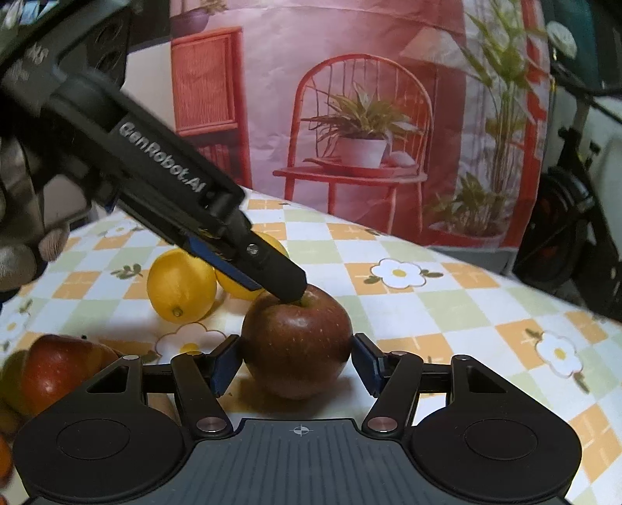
### Is the surface at (62, 222) nearer than 5 cm to the camera or not?
No.

### Now find how far the surface at (327, 333) is from the surface at (248, 209). Round it.
Around 34 cm.

### The surface at (455, 141) vs the surface at (327, 333): is the first one nearer the camera?
No.

### Which is more close to camera, the surface at (248, 209) or the surface at (157, 169)?
The surface at (157, 169) is closest.

### Give me the depth of the surface at (139, 363). Round it.
About 8 cm from the camera.

### What's the distance from my viewpoint to the surface at (194, 163)? Round it.
Roughly 8 cm from the viewpoint.

